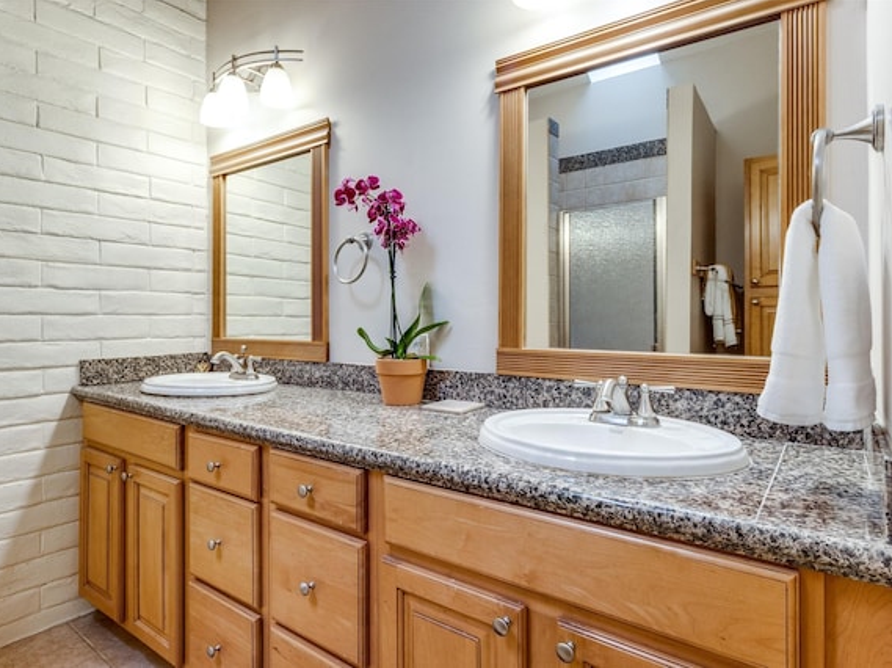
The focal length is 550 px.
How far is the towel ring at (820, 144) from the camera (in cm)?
72.2
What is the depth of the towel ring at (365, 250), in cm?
181.5
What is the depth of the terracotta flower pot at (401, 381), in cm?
154.3
